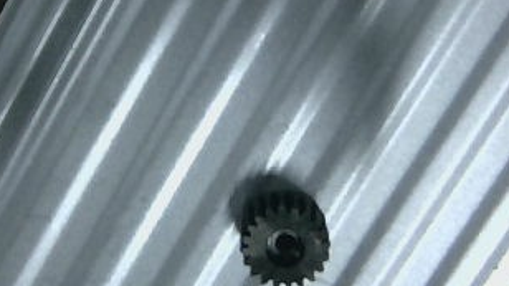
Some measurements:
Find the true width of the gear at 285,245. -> 0.8 inches.
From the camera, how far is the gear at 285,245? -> 7.6 inches.
